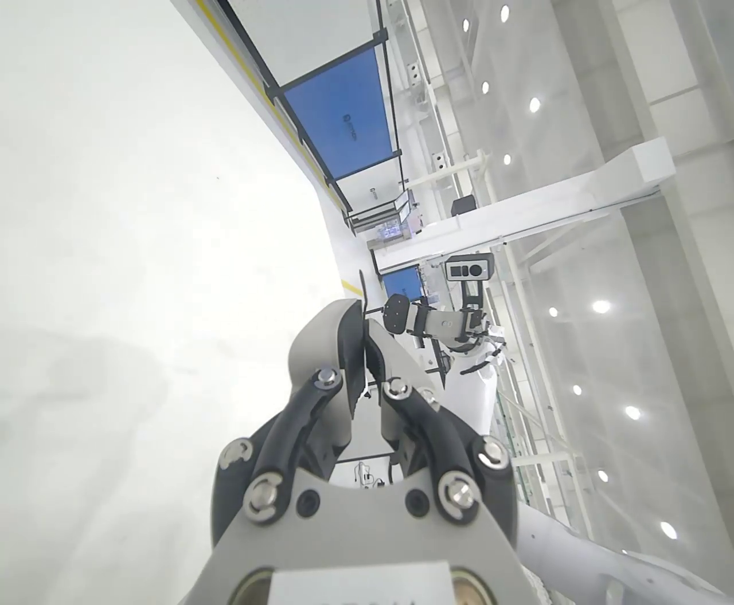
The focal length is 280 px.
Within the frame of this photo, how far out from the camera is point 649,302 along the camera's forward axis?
2.507 meters

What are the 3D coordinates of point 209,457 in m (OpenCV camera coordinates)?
(-0.123, 0.112, 0.208)

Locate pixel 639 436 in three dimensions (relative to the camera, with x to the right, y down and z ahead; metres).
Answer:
(3.270, 1.386, 2.927)

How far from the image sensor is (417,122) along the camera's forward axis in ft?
15.043

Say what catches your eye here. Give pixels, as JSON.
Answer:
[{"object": "zip tie", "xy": [362, 285]}]

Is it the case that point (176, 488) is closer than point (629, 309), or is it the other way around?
point (176, 488)

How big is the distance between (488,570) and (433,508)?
1.4cm

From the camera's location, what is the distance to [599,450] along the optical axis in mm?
3641

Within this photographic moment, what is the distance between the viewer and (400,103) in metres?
4.505

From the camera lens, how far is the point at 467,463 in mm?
67

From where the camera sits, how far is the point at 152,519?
0.514 ft

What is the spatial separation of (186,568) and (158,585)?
20mm

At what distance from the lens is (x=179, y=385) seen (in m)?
0.202

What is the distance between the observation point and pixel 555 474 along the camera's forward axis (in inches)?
175.07

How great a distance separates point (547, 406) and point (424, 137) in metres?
5.302

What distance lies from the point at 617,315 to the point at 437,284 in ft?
8.690

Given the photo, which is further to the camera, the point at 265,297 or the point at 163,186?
the point at 265,297

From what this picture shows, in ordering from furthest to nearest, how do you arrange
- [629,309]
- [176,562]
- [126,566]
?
[629,309]
[176,562]
[126,566]
